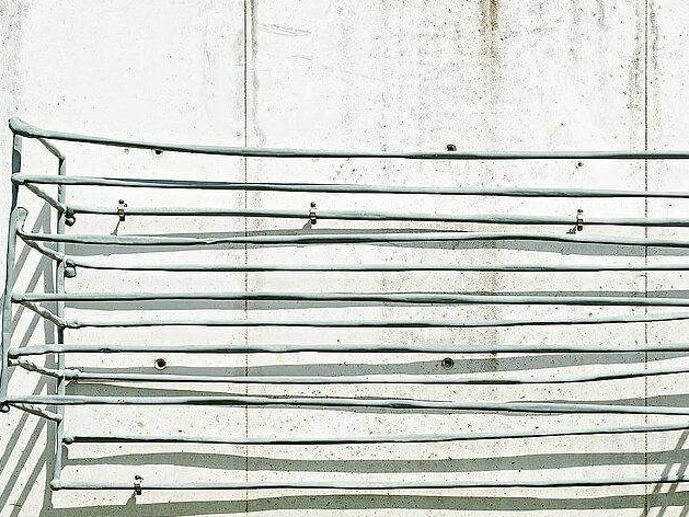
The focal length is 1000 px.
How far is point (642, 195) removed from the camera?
2.95 metres

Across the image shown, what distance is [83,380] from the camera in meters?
3.13

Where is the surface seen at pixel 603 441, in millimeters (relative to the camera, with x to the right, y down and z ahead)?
(810, 574, 3094)

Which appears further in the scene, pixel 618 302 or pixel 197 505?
pixel 197 505

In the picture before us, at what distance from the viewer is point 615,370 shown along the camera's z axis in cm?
307

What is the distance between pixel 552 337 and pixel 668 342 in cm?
36

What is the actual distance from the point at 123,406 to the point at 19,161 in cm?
84

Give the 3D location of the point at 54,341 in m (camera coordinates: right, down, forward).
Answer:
(-0.89, 0.25, 3.17)

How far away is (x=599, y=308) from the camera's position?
306cm

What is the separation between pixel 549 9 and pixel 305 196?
951 mm

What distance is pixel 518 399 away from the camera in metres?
3.09

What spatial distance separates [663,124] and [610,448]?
1025 mm

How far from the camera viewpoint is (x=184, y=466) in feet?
10.4

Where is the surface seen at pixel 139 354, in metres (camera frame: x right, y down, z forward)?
(-0.62, 0.29, 3.15)

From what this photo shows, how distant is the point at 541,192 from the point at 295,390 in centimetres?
98

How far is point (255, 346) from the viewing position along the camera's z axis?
2797mm

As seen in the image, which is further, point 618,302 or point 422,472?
point 422,472

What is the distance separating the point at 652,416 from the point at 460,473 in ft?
2.07

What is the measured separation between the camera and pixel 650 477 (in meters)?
3.10

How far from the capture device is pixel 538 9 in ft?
9.99

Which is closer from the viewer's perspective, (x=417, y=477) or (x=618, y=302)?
(x=618, y=302)
